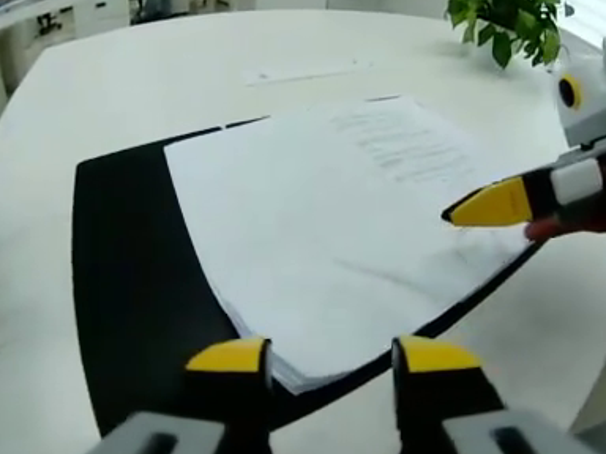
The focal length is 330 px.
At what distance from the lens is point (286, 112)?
412 millimetres

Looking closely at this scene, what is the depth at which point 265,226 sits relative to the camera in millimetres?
277

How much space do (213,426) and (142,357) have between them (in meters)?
0.16

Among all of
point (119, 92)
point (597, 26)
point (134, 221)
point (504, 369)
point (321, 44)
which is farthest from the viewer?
point (597, 26)

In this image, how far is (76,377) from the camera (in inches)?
6.75

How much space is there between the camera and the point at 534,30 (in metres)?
0.56

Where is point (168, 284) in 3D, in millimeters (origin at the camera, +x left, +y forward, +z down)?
(101, 233, 45)

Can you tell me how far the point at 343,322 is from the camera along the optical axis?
0.22 metres

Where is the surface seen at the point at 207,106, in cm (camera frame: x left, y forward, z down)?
(13.4, 42.3, -16.2)

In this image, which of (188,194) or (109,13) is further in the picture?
(109,13)

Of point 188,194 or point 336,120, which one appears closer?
point 188,194

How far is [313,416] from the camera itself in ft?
0.59

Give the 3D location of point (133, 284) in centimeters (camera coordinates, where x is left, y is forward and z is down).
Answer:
(13.0, 22.9, 4.7)

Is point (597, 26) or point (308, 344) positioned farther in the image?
point (597, 26)

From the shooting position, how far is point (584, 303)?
0.766 feet

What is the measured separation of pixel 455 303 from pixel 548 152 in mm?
399

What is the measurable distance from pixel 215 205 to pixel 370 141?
7.64 inches

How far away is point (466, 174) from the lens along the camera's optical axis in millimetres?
343

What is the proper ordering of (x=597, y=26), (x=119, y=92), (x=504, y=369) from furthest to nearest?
(x=597, y=26)
(x=119, y=92)
(x=504, y=369)

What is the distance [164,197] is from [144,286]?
3.82 inches

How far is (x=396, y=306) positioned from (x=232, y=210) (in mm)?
158

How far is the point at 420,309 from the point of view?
8.87 inches

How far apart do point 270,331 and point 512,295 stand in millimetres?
202
